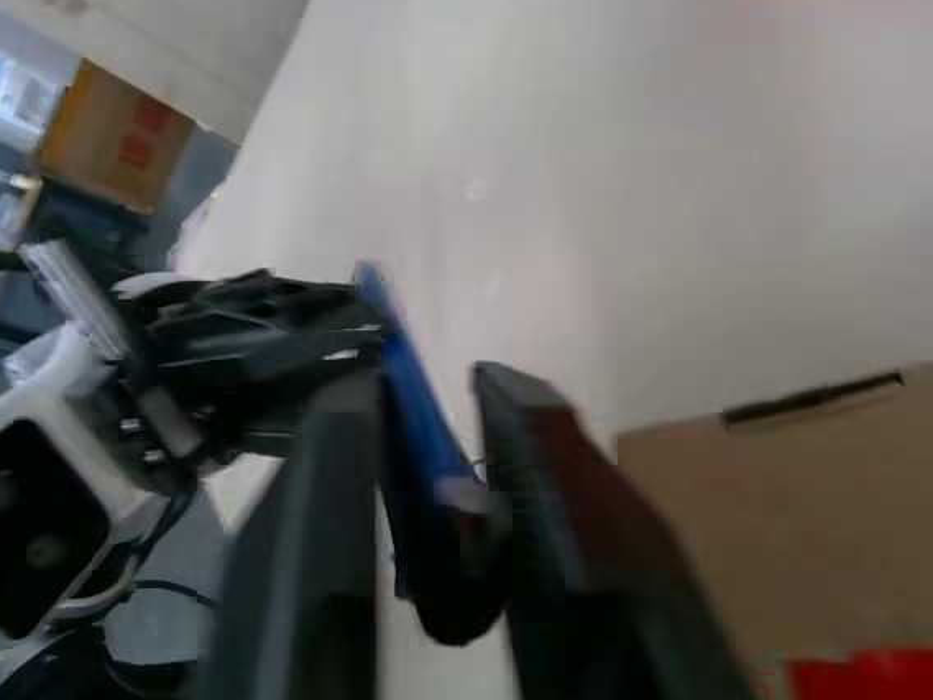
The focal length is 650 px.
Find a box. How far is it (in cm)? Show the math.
Location: (795, 498)
Endpoints: (772, 401), (828, 656)
Apparent span = sqrt((828 - 772)^2 + (656 - 401)^2) = 261 px
Actual span ≈ 4.7 cm
Depth = focal length * actual span / apparent span = 650 * 4.7 / 261 = 11.7 cm
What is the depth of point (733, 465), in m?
0.13
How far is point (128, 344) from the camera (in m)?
0.16
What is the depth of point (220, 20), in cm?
93.1
